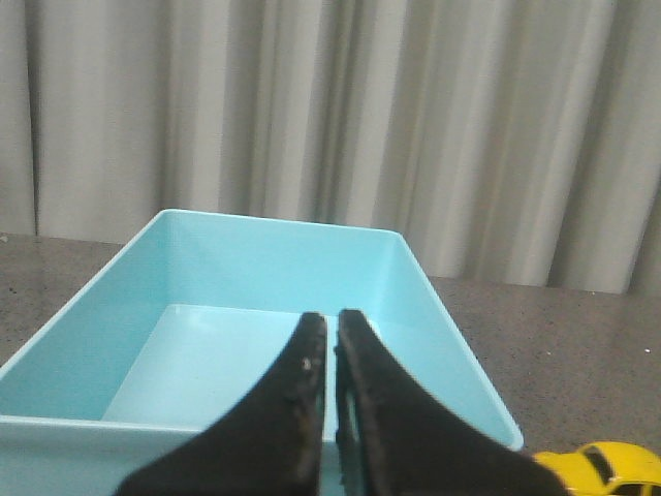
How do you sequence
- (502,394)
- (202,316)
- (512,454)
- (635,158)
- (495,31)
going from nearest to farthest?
(512,454), (502,394), (202,316), (495,31), (635,158)

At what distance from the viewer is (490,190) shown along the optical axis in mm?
711

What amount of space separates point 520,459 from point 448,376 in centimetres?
26.8

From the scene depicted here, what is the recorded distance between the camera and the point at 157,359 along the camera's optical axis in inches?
16.78

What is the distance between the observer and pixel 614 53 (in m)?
0.654

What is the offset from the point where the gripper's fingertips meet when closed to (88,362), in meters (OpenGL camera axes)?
(-0.153, -0.052, -0.208)

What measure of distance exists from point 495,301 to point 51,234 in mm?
581

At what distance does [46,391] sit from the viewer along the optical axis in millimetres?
271

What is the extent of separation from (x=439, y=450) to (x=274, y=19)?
0.665 metres

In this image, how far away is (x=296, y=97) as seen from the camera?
654mm

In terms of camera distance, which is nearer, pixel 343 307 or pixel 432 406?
pixel 432 406

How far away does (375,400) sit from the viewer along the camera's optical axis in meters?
0.074

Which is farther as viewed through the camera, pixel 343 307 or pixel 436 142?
pixel 436 142

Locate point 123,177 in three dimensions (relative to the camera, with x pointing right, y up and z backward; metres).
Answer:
(-0.264, 0.063, -0.650)

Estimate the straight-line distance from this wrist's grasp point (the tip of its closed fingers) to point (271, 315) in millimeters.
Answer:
416

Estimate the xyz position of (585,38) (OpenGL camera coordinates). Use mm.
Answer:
(310, 230, -627)

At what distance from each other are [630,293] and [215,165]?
0.614 meters

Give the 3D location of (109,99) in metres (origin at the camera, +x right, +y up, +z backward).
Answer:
(-0.265, 0.153, -0.616)

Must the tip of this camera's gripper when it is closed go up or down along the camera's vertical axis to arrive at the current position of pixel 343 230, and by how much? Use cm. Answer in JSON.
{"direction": "up", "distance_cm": 2.9}

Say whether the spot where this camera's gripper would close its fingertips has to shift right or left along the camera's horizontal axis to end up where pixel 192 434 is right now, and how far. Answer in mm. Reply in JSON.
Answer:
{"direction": "left", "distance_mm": 57}

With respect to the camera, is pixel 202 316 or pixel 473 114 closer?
pixel 202 316

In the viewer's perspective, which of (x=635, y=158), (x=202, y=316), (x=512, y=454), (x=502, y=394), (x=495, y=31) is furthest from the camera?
(x=635, y=158)

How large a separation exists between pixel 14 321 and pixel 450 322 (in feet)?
1.249

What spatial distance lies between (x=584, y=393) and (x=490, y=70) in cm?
38.6

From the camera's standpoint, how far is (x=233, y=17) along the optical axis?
23.94 inches

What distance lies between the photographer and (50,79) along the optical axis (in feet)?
2.017

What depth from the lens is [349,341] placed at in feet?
0.314
